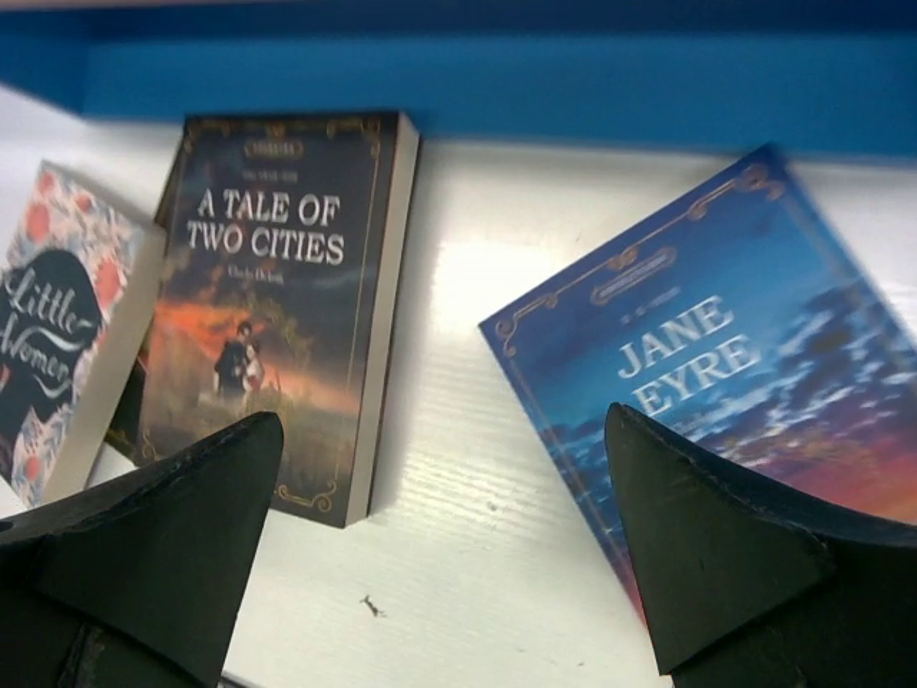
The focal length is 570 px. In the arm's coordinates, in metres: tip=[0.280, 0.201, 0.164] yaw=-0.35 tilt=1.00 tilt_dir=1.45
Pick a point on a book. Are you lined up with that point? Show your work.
Book: pixel (288, 225)
Going straight down, the gripper lands at: (536, 409)
Gap right in the image ≈ -0.125 m
Gap up in the image ≈ 0.096 m
Image right, in the arm's axes = (cos(yaw), sin(yaw)) = (cos(-0.35), sin(-0.35)) = (0.939, -0.343)
Image up, in the arm's axes = (-sin(yaw), cos(yaw)) = (0.343, 0.939)
Move = gap right × image right + gap up × image up = -0.125 × (0.939, -0.343) + 0.096 × (0.343, 0.939) = (-0.084, 0.133) m
New position = tip + move = (0.280, 0.201) + (-0.084, 0.133) = (0.196, 0.334) m
Length of the move = √((-0.084)² + 0.133²) = 0.157 m
Lined up (within 0.02 m)? 0.157 ≥ 0.02, so no
